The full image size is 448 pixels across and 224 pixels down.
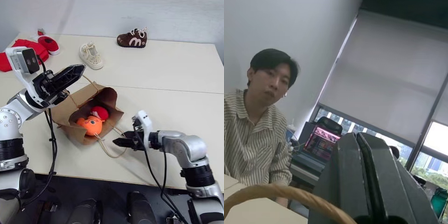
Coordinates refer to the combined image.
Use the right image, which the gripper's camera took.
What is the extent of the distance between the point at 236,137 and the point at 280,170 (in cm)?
30.5

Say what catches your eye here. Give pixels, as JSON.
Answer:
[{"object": "looped tan cord handle", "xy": [290, 193]}]

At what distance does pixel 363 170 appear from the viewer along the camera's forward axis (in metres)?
0.07

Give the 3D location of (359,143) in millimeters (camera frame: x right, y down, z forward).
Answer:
(8, 11, 83)

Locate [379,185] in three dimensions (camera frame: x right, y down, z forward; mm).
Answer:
(11, 19, 64)

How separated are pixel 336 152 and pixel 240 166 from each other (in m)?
0.96

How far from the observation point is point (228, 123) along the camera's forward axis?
36.02 inches

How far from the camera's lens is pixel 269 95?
3.136ft

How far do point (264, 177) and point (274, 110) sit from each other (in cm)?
29.6

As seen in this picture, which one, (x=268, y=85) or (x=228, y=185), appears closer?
(x=228, y=185)

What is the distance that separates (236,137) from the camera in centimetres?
92.8

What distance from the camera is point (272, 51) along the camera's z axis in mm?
967

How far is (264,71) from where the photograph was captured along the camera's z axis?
0.94m

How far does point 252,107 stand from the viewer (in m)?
0.98

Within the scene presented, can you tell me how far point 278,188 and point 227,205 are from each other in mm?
25

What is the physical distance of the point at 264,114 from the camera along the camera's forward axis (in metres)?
1.04
